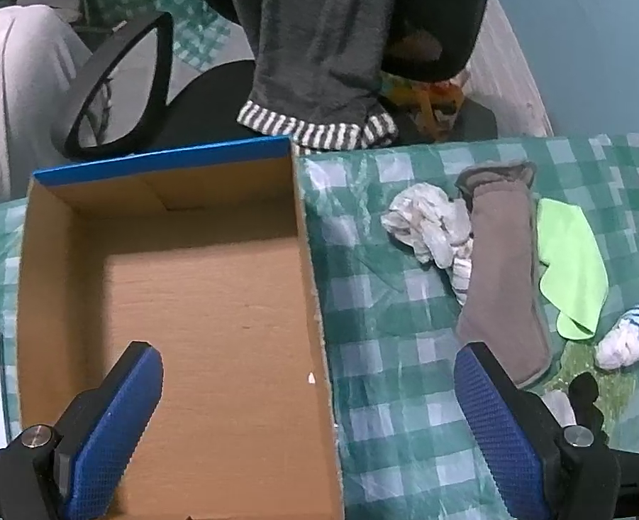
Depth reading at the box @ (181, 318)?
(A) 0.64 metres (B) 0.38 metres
(B)

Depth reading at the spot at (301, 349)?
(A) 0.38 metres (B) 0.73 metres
(A)

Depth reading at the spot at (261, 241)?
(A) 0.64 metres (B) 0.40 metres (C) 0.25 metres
(B)

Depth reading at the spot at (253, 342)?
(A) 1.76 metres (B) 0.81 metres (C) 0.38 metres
(C)

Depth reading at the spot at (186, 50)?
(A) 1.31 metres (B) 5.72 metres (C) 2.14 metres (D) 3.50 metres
(A)

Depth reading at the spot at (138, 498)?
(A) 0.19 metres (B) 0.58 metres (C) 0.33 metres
(C)

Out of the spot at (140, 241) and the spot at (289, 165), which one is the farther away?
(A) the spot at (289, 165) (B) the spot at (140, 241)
(B)

